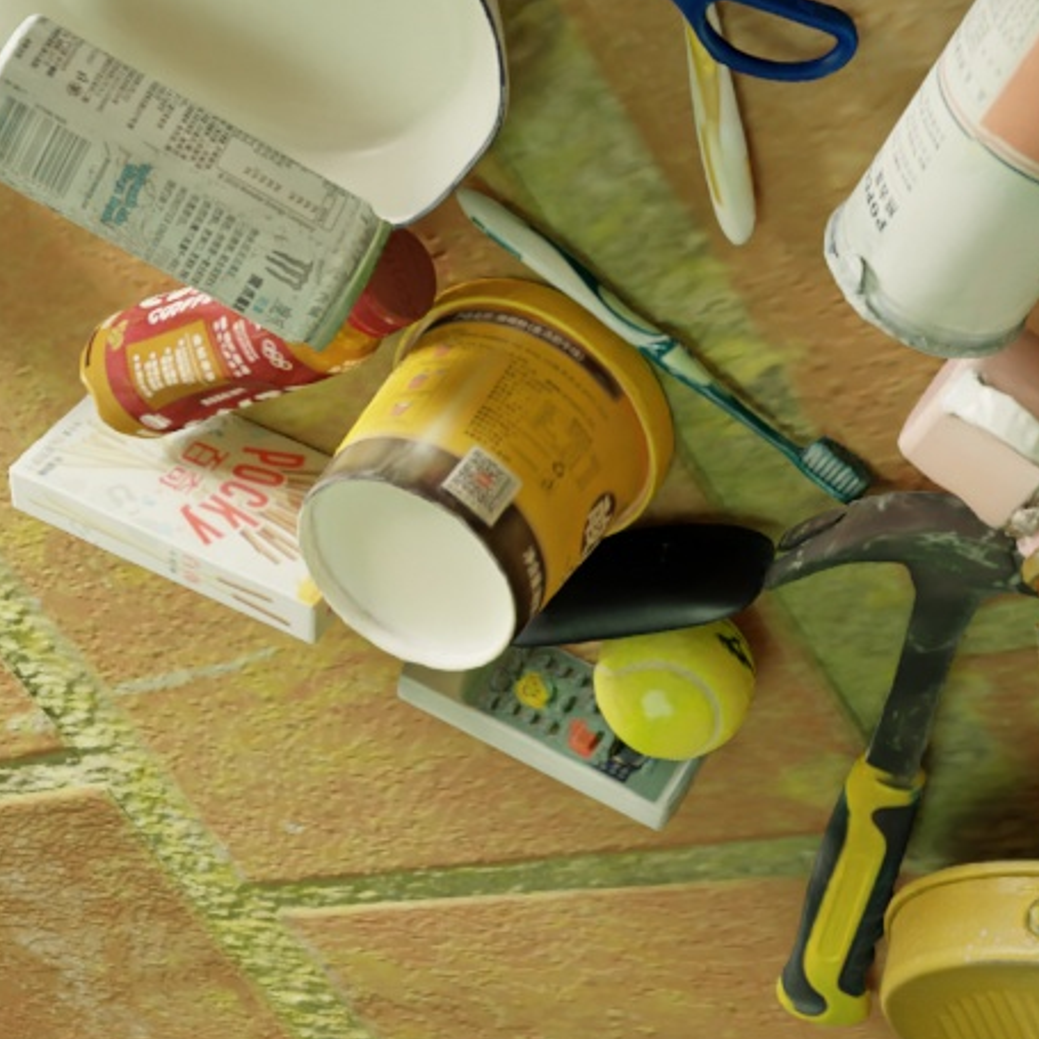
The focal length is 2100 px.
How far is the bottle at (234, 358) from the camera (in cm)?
85.2
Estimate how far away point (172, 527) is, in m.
0.900
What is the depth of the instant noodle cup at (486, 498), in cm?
80.2
